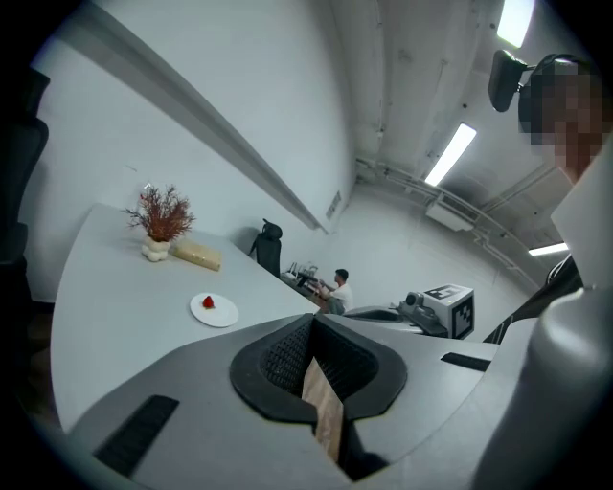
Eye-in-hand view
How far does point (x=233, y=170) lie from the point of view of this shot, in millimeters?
972
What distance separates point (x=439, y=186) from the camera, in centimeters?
187.2
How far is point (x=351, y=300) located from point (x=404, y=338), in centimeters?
250.8
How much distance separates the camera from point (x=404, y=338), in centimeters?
6.4
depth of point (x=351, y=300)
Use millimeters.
2296
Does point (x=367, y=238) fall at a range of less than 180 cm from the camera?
no
